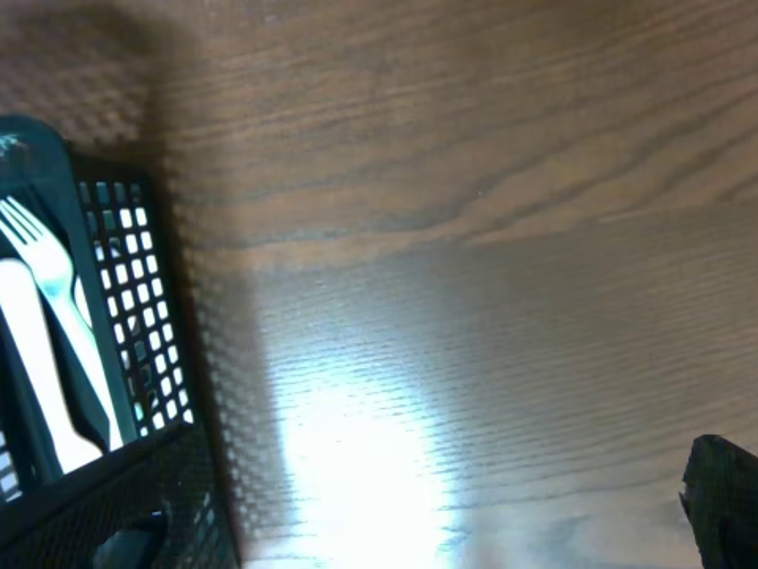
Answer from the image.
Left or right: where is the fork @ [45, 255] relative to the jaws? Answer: left
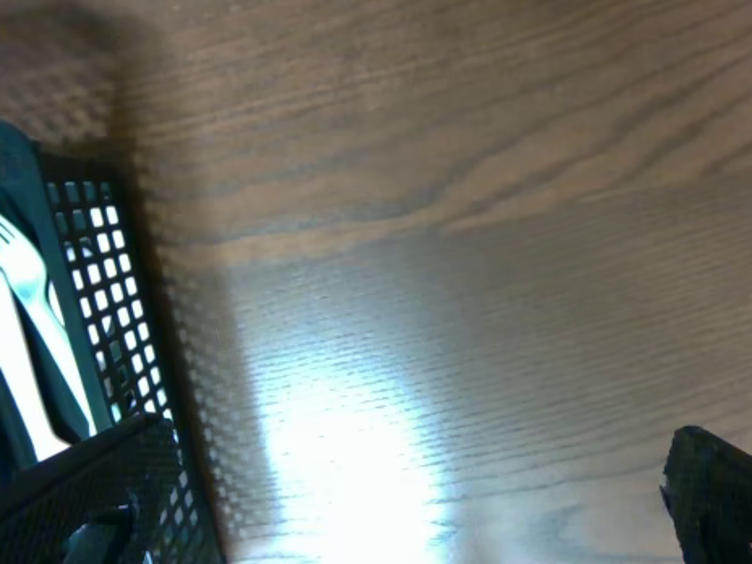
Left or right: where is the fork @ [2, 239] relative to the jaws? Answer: left
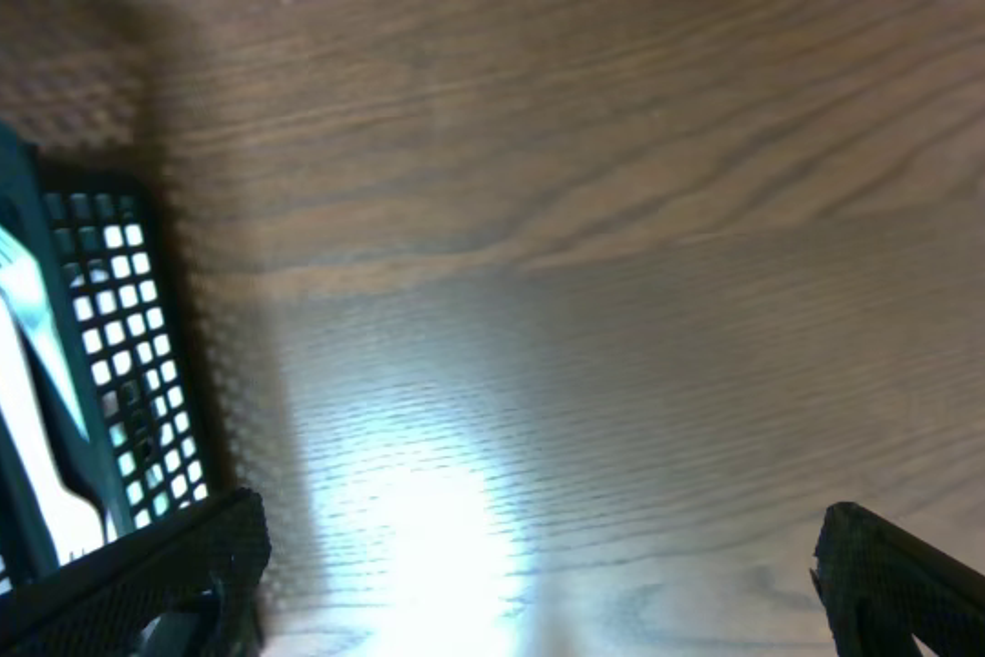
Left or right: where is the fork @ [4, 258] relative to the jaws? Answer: left
